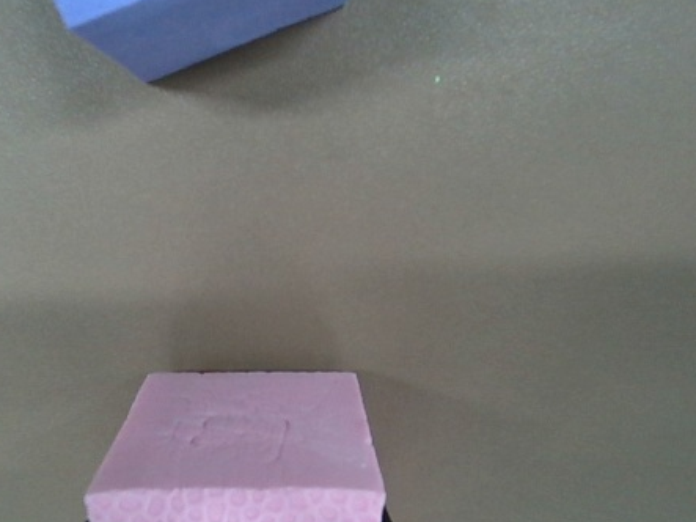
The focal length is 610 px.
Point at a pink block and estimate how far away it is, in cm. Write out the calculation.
Location: (236, 497)
Edge pixels: (90, 518), (379, 518)
Apparent size = 379 - 90 = 289 px
Physical size ~ 5.6 cm
Distance from the camera = focal length * physical size / apparent size = 610 * 5.6 / 289 = 11.8 cm
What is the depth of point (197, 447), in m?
0.132
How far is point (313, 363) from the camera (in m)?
0.181
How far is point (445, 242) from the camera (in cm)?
17.3
